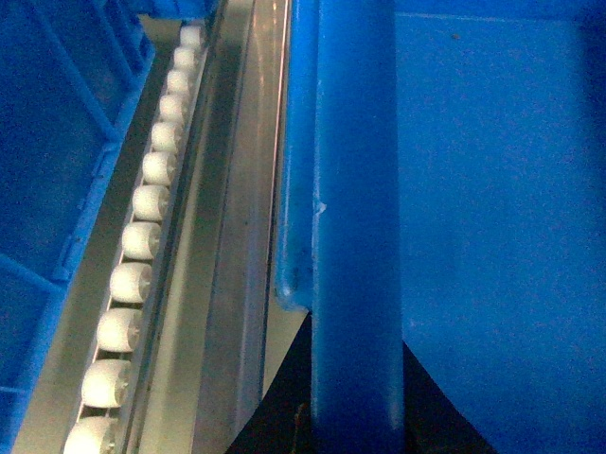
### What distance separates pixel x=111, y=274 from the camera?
29.1 centimetres.

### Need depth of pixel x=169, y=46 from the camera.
41.4 centimetres.

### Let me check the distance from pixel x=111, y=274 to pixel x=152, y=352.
6.8 centimetres.

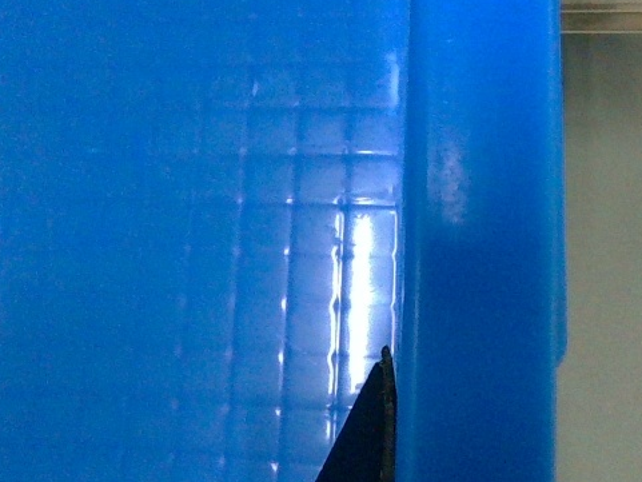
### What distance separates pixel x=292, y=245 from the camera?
21.8 centimetres.

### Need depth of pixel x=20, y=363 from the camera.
22.7 centimetres.

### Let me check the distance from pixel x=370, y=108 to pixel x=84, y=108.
12.4 centimetres.

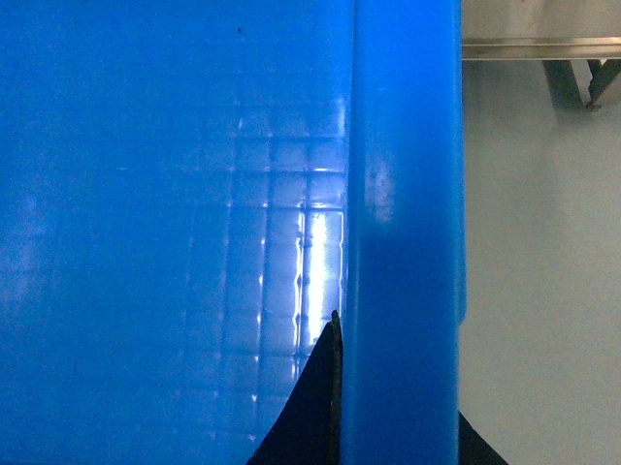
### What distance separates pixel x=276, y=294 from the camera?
21.0 centimetres.

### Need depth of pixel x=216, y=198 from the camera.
21.9 centimetres.

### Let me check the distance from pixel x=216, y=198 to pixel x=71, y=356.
12.0 centimetres.

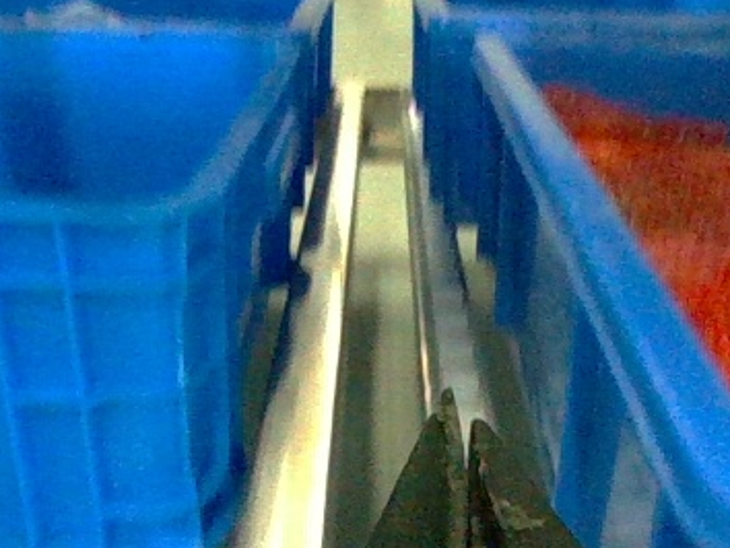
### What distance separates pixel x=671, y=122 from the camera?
57.8 centimetres.

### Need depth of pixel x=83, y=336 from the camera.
29.4 centimetres.

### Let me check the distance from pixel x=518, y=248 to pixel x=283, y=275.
16.5 centimetres.

